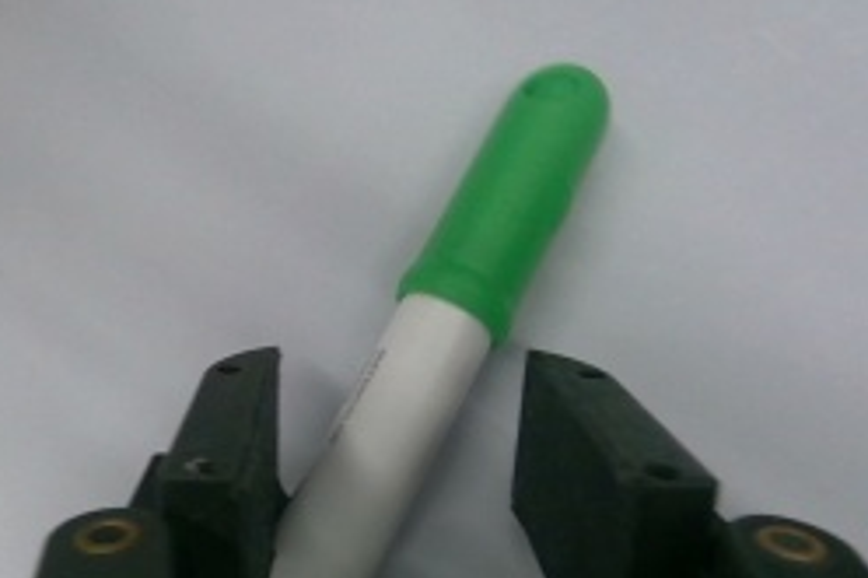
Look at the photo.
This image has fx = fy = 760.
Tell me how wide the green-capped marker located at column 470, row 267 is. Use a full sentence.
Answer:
The span of the green-capped marker located at column 470, row 267 from edge to edge is 1.5 centimeters.
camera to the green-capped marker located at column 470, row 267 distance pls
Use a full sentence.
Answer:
From the viewpoint of this photo, the green-capped marker located at column 470, row 267 is 11.0 centimeters away.
